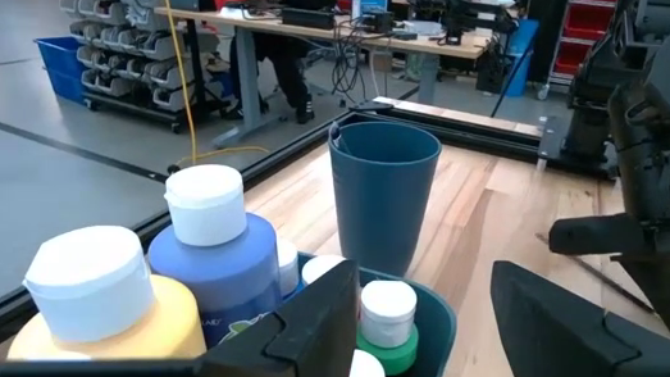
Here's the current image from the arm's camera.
Could you check whether the yellow bottle is right or left of the gripper in this image?
Answer:
Left
Relative to the gripper, is the white cap located at <86, 282> positioned on the left or the right in this image?
Answer:
Left
